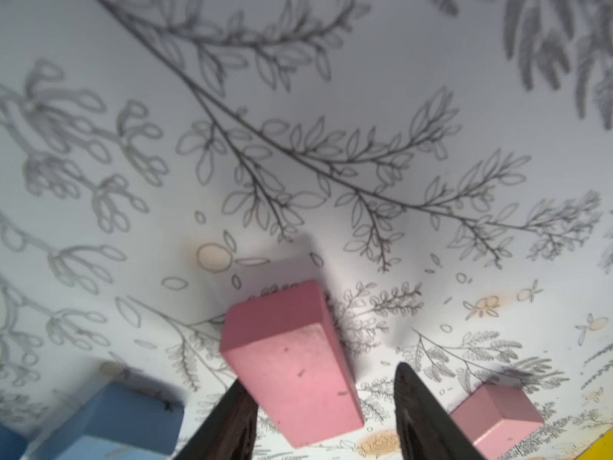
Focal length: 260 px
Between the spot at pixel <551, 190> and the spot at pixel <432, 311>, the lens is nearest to the spot at pixel <551, 190>.
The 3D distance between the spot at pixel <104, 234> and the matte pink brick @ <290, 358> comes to 0.06 metres.
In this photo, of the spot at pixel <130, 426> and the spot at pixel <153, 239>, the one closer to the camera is the spot at pixel <153, 239>.
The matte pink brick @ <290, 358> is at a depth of 0.07 metres.
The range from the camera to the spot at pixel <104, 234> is 0.07 metres.
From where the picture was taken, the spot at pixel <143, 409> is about 0.09 metres away.
